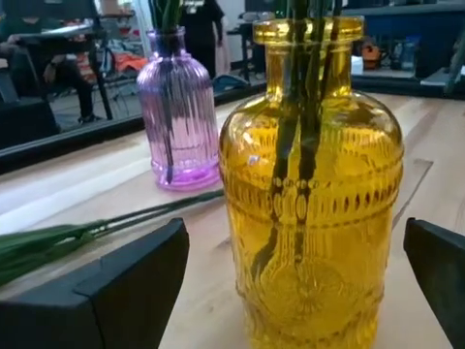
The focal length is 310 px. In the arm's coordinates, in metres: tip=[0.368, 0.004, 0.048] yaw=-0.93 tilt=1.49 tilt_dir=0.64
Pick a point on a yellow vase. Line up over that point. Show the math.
Yellow vase: at (312, 174)
Spot straight below the gripper: (299, 232)
Offset right in the picture ≈ 0.002 m
Offset up in the picture ≈ -0.009 m (measured in the arm's xy plane; from this camera angle, the point appears above the landing spot)
Picture right, in the arm's axes = (cos(yaw), sin(yaw)) = (cos(-0.93), sin(-0.93)) = (0.598, -0.802)
Picture up, in the arm's axes = (-sin(yaw), cos(yaw)) = (0.802, 0.598)
Move = offset right * picture right + offset up * picture up = 0.002 * (0.598, -0.802) + (-0.009) * (0.802, 0.598) = (-0.006, -0.007) m
Target = tip + move = (0.368, 0.004) + (-0.006, -0.007) = (0.362, -0.003) m
Distance to move = sqrt((-0.006)^2 + (-0.007)^2) = 0.009 m
Already lined up (within 0.02 m)? 0.009 < 0.02, so yes
